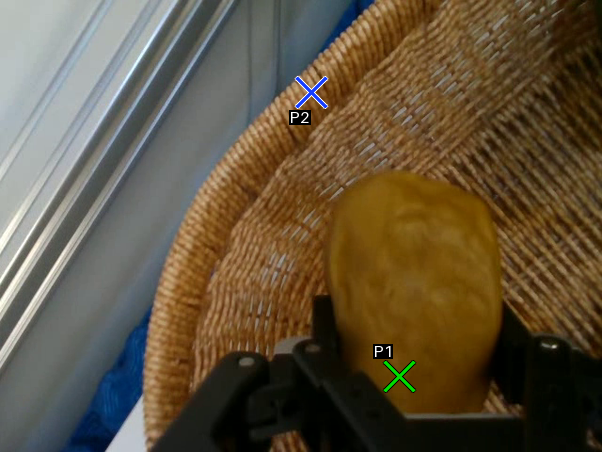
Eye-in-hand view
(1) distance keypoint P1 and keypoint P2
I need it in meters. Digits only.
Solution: 0.139
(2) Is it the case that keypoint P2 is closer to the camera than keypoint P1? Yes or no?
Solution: No
